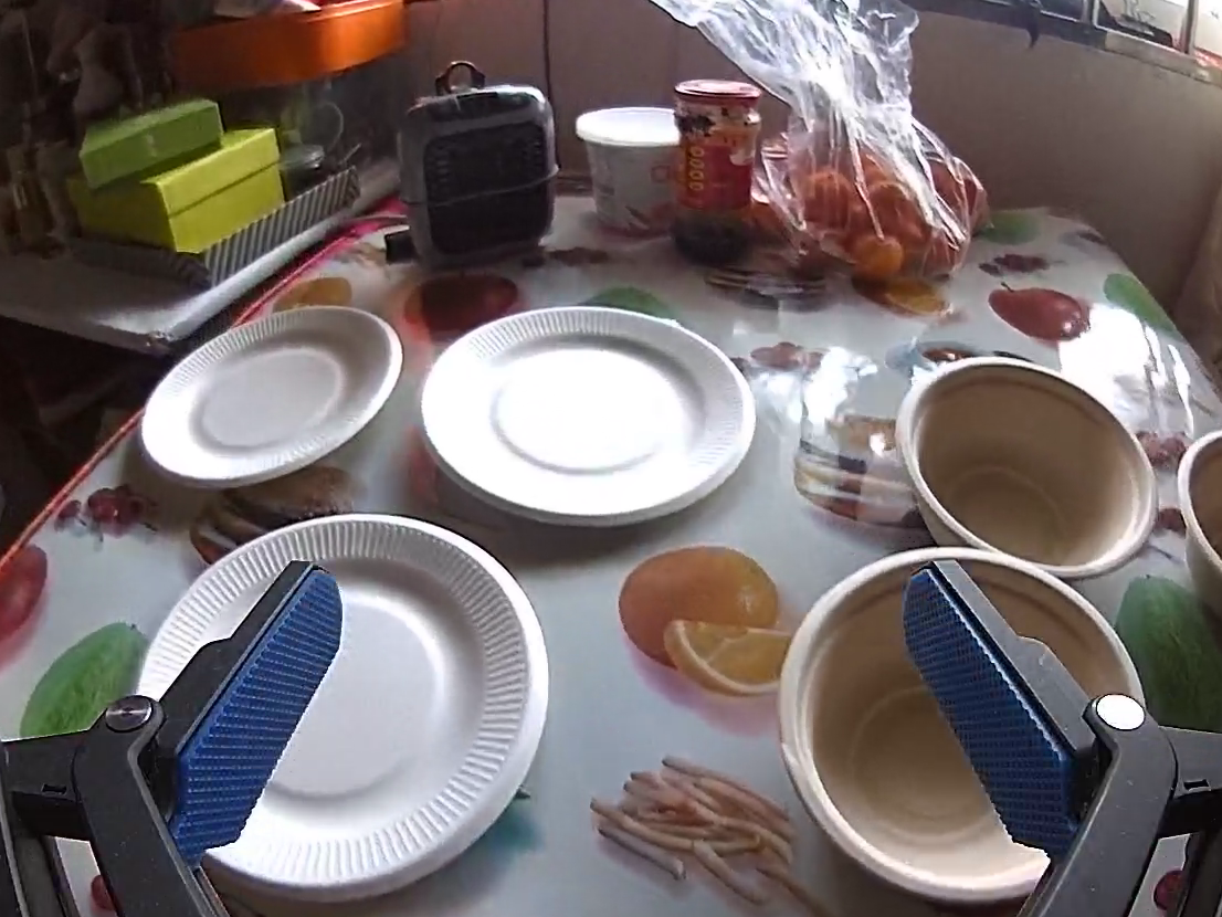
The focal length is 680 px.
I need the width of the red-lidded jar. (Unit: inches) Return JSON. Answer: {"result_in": 2.2}
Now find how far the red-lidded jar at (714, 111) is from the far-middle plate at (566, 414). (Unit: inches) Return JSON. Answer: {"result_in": 9.8}
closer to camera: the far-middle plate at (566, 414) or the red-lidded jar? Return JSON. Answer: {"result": "far-middle plate"}
